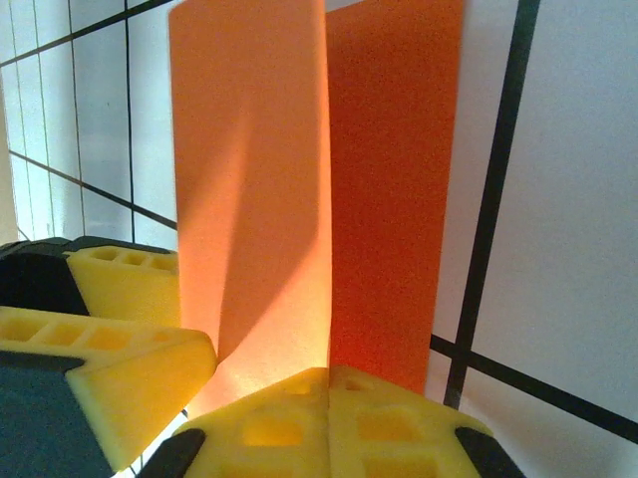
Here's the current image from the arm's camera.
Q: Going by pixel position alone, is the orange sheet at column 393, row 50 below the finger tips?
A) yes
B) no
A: B
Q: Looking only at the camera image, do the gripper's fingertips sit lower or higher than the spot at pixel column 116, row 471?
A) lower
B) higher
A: B
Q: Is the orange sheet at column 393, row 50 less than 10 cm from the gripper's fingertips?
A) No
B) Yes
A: B
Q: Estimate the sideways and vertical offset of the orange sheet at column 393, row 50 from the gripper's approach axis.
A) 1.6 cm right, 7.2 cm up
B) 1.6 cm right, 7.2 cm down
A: A
